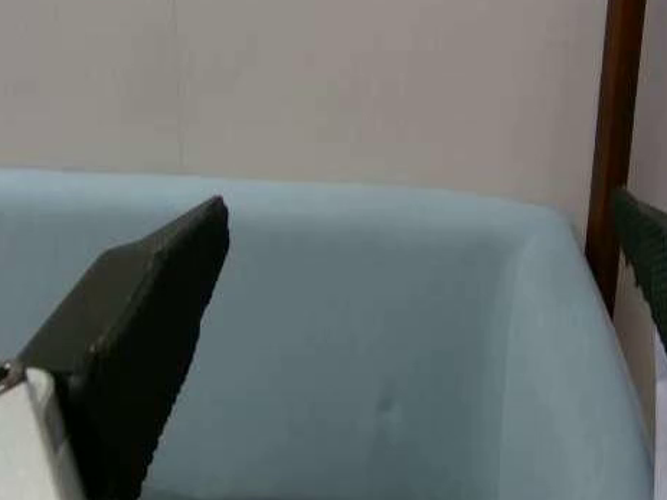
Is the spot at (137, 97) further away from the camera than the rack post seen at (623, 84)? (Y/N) Y.
